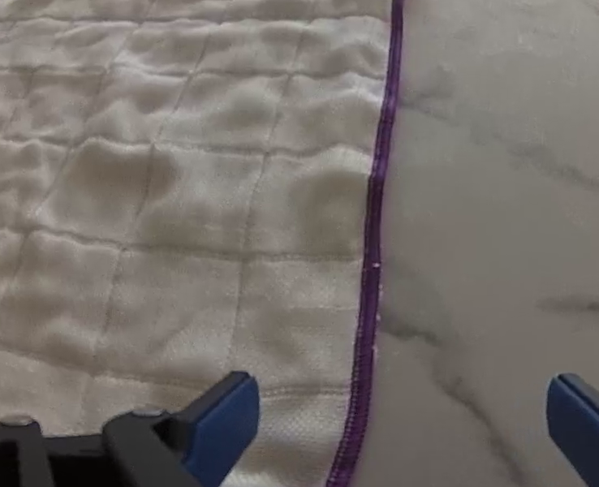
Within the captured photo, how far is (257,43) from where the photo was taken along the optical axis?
294mm

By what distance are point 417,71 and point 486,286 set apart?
0.386 feet

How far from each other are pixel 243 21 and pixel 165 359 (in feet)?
0.628

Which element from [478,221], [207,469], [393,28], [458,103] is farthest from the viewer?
[393,28]

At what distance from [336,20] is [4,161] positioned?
0.180 metres

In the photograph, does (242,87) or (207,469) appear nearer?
(207,469)

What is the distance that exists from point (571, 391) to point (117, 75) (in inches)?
9.98

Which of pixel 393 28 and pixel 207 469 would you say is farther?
pixel 393 28

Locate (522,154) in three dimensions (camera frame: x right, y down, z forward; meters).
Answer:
(0.091, -0.037, 0.234)

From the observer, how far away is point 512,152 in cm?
23.6

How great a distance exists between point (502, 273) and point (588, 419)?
0.103 meters

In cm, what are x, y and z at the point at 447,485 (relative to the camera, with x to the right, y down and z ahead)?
(4.1, 7.1, 16.4)

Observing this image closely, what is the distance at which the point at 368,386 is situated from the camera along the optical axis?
18.4 cm

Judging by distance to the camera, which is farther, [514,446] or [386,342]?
[386,342]

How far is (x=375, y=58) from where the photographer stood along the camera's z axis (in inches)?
10.93

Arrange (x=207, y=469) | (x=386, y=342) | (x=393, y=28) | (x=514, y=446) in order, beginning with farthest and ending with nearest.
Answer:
1. (x=393, y=28)
2. (x=386, y=342)
3. (x=514, y=446)
4. (x=207, y=469)

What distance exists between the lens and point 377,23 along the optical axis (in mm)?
294

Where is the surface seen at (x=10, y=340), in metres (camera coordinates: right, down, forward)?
(-0.109, 0.035, 0.206)

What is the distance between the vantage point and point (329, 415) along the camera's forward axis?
180 millimetres

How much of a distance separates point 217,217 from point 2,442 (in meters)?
0.157

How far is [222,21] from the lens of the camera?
0.312 meters

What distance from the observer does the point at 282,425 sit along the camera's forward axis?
181 mm

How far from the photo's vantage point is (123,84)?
0.282 metres
